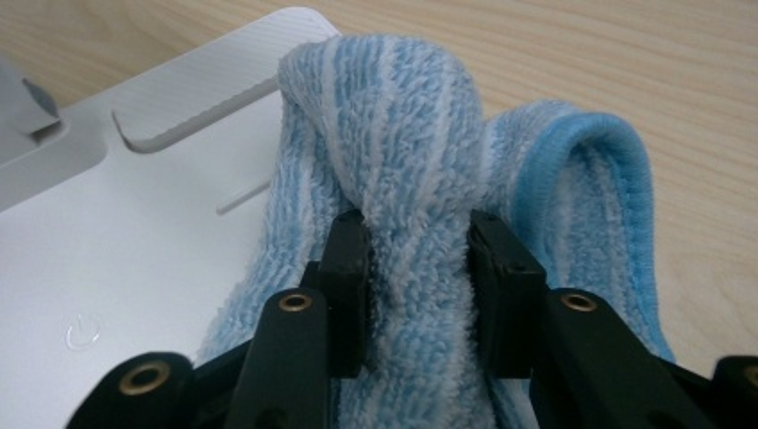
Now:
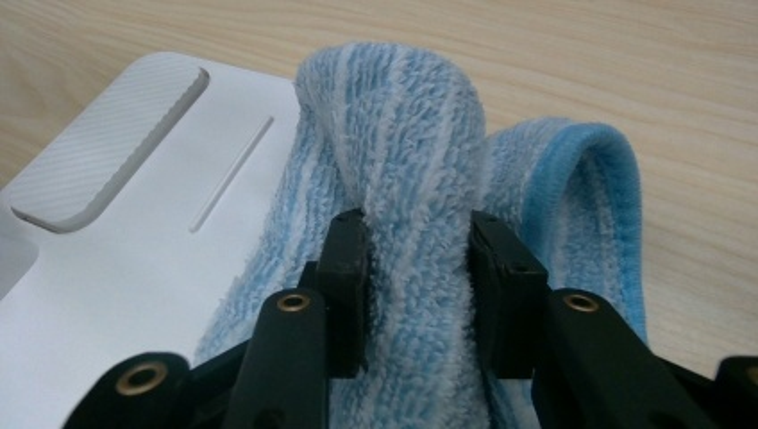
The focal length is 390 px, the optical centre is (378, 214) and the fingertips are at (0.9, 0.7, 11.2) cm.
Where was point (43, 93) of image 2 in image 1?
[109, 22]
